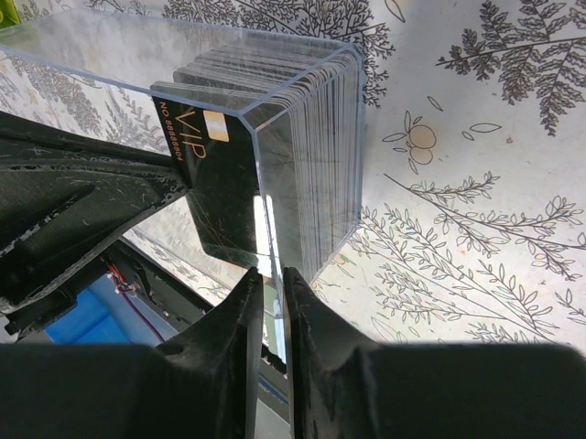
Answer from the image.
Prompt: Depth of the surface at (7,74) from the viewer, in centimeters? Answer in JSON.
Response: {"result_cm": 37.9}

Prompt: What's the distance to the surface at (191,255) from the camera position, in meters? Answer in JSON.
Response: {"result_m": 0.356}

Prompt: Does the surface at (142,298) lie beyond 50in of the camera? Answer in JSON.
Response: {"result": false}

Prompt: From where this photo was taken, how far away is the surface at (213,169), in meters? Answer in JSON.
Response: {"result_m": 0.149}

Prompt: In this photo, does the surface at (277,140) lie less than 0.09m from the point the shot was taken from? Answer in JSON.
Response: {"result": false}

